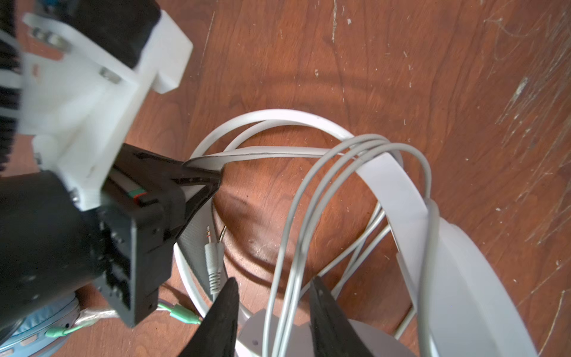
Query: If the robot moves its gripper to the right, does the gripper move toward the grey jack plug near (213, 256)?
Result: No.
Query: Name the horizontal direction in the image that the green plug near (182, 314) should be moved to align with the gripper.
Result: Right.
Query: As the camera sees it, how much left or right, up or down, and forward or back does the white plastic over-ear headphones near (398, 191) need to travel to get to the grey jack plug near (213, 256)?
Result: Left: 11.5 centimeters, down: 5.4 centimeters and forward: 5.6 centimeters.
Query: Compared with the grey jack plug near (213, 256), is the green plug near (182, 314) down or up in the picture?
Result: Down.
